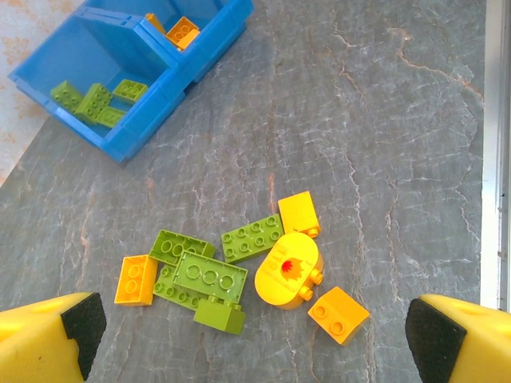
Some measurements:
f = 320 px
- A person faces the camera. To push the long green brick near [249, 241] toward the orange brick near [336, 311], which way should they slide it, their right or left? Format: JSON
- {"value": "left"}
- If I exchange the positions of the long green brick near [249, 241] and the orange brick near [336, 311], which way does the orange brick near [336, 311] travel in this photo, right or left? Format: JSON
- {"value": "left"}
